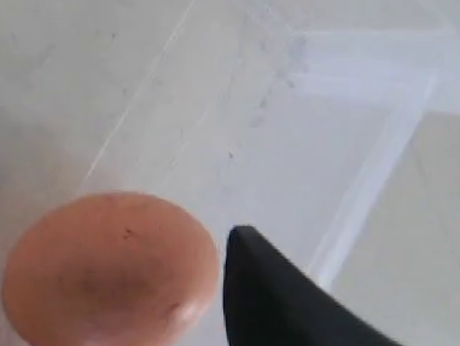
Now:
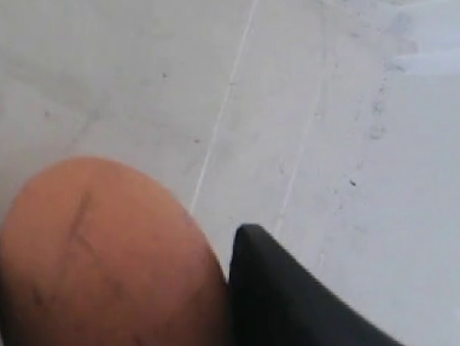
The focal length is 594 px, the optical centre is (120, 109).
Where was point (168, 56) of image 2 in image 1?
[119, 17]
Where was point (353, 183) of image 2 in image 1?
[231, 155]
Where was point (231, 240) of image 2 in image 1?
[130, 174]
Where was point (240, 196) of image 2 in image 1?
[146, 143]
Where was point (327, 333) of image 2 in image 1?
on the gripper
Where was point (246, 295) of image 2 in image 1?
on the gripper
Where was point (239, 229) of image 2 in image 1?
on the gripper
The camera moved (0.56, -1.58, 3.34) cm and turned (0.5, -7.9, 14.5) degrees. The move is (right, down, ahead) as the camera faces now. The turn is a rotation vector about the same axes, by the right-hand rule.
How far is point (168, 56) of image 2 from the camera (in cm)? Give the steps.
Same point in image 1: (119, 17)
Lens distortion: small
Corrected for the turn = (119, 17) rotated by (-0.5, 7.9, -14.5) degrees = (178, 15)
Parallax in y = 15 − 56 = -41 px
Pixels from centre = 15 − 109 = -94 px
Depth = (focal length × move down − pixels from centre × move ahead) ÷ parallax = (594 × (-1.58) − (-94) × 3.34) ÷ (-41) = (-938.52 − (-313.96)) ÷ (-41) = -624.56 ÷ (-41) = 15.2 cm
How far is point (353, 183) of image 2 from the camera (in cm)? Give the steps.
Same point in image 1: (231, 155)
Lens distortion: small
Corrected for the turn = (231, 155) rotated by (-0.5, 7.9, -14.5) degrees = (327, 121)
Parallax in y = 121 − 183 = -62 px
Pixels from centre = 121 − 109 = 12 px
Depth = (focal length × move down − pixels from centre × move ahead) ÷ parallax = (594 × (-1.58) − 12 × 3.34) ÷ (-62) = (-938.52 − 40.08) ÷ (-62) = -978.6 ÷ (-62) = 15.8 cm
